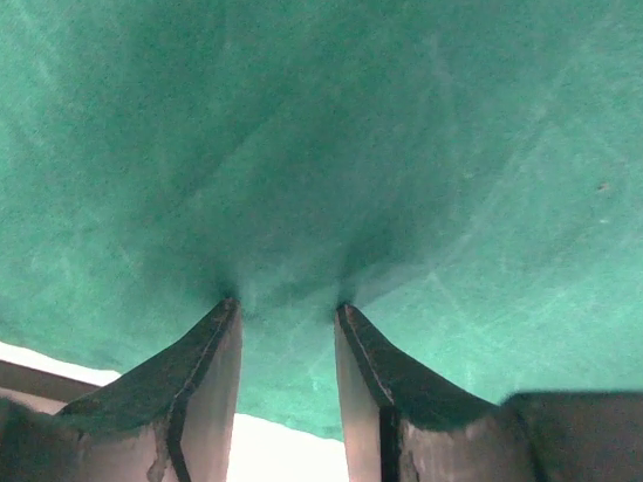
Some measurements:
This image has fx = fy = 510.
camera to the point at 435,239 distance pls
12.8cm
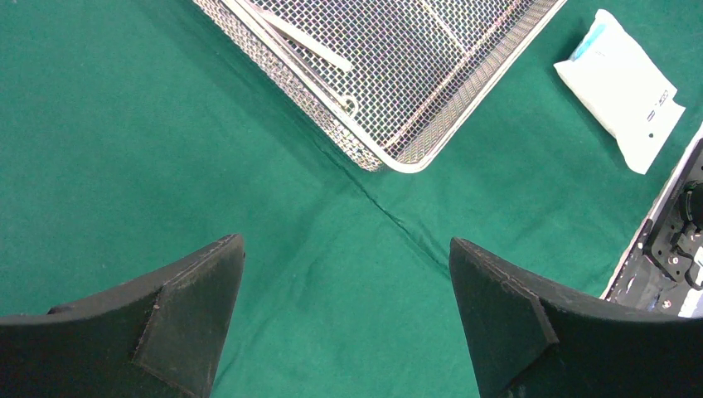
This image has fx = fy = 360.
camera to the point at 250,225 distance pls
29.1cm
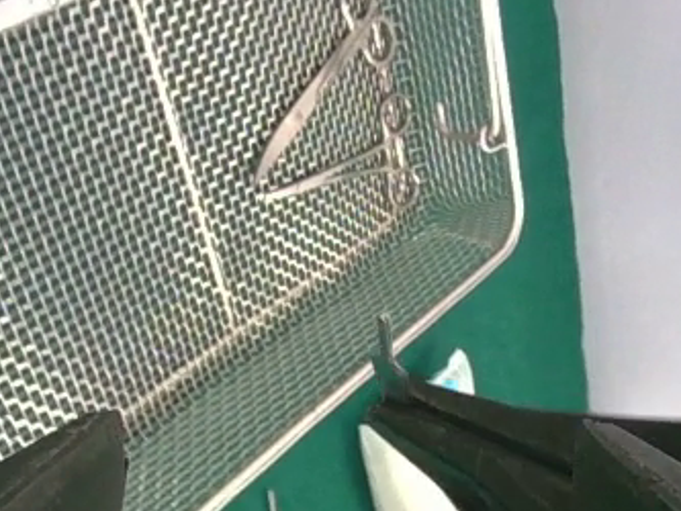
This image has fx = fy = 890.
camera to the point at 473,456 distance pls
20.5cm
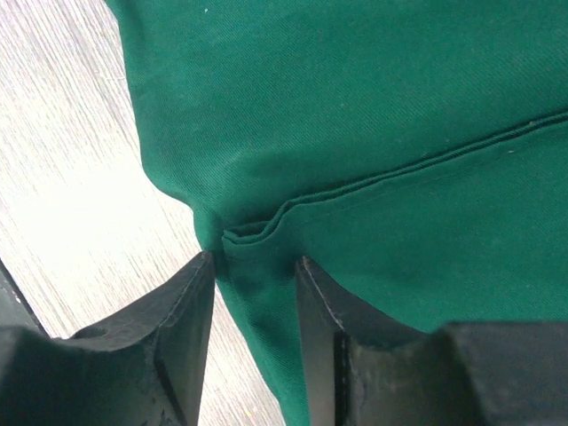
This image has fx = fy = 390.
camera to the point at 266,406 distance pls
26.8cm
